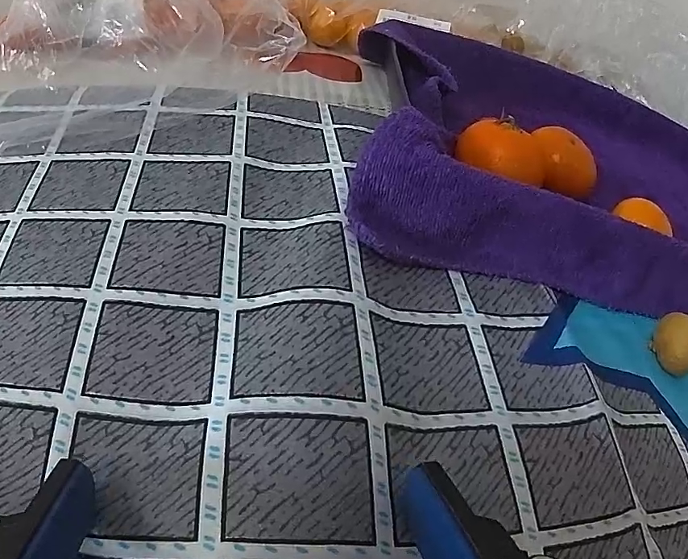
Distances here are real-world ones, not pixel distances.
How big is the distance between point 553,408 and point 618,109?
0.30 meters

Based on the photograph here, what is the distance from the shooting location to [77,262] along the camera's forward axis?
15.1 centimetres

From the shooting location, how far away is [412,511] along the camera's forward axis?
0.336ft

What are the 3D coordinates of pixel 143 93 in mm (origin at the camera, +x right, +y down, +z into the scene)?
(-97, -98, 226)

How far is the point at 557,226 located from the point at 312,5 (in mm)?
281

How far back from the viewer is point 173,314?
144mm

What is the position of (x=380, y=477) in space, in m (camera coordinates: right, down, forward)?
(0.010, 0.049, 0.118)

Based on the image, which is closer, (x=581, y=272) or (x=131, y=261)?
(x=131, y=261)

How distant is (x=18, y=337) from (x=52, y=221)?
0.181 ft

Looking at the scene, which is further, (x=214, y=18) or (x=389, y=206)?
(x=214, y=18)

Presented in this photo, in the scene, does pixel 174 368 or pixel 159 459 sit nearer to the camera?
pixel 159 459

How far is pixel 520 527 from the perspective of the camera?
0.12 metres

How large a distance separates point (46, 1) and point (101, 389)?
247mm

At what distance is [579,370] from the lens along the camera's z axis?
0.16 m

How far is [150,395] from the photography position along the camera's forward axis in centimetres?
12.3

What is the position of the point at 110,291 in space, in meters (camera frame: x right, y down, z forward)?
(-0.073, 0.003, 0.145)

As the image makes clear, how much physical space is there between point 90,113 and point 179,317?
13.5 centimetres

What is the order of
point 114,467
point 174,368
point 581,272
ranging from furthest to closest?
1. point 581,272
2. point 174,368
3. point 114,467

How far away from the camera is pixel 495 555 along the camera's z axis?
74 mm

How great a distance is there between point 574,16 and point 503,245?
35.2 cm

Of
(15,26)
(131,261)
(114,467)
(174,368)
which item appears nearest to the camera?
(114,467)

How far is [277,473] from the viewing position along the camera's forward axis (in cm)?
11.4

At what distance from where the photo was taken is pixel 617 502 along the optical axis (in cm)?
12.5
